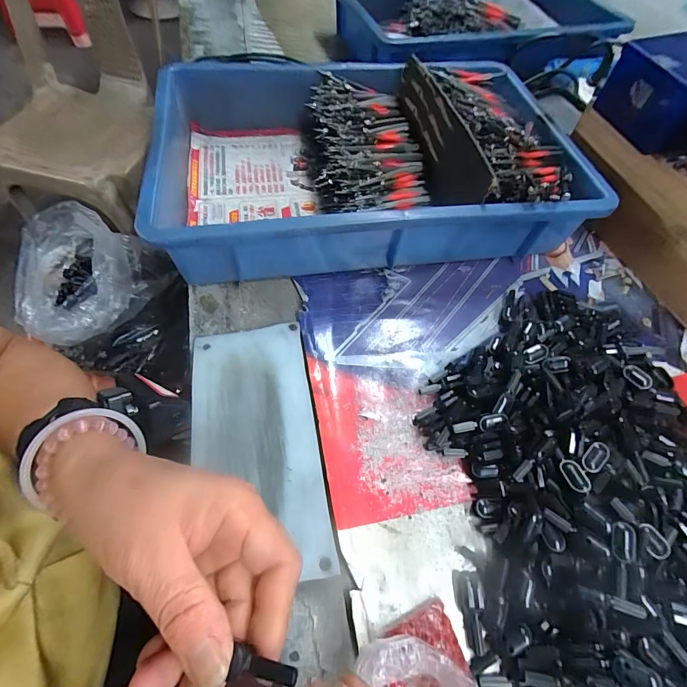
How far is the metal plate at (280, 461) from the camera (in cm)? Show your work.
Edge pixels: (259, 328), (301, 582)
Actual size: about 20.0 cm
Size in pixels = sqrt((301 - 259)^2 + (582 - 328)^2) = 257 px
Focal length: about 370 px
Distance = focal length * actual size / size in pixels = 370 * 20.0 / 257 = 28.8 cm
